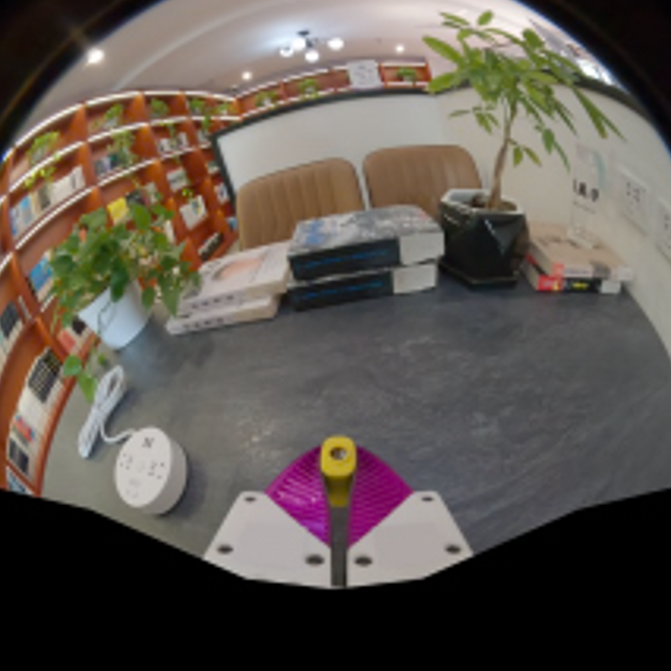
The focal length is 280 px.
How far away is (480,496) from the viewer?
0.545 feet

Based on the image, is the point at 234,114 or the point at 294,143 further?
the point at 234,114

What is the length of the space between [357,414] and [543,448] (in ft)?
0.602

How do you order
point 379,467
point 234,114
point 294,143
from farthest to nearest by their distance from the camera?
point 234,114 → point 294,143 → point 379,467

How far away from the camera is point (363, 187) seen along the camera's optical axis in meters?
1.077

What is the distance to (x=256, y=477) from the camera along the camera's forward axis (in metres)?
0.223

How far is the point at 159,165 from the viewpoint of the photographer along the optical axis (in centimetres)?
172.3

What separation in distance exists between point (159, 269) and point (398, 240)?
0.405 metres

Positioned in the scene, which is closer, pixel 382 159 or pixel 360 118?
pixel 382 159

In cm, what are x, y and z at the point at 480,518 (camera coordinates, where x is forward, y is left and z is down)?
(15.2, -11.1, 13.9)

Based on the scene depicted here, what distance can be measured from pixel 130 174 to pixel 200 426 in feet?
7.819

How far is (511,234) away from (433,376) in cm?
21.6

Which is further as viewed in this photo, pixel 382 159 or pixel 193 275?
pixel 382 159

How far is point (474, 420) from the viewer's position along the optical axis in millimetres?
218

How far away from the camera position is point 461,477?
0.184 meters

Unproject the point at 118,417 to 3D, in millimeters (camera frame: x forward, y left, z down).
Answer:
(313, 341, 127)

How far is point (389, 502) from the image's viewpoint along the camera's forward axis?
0.090m

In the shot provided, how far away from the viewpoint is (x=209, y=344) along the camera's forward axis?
388mm

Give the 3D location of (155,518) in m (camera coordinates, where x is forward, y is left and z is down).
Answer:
(0.192, 0.192, 0.194)

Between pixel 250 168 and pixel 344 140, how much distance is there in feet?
1.666

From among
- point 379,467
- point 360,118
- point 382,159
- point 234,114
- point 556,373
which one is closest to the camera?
point 379,467

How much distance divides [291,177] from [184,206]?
2223 millimetres

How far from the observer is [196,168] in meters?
2.499
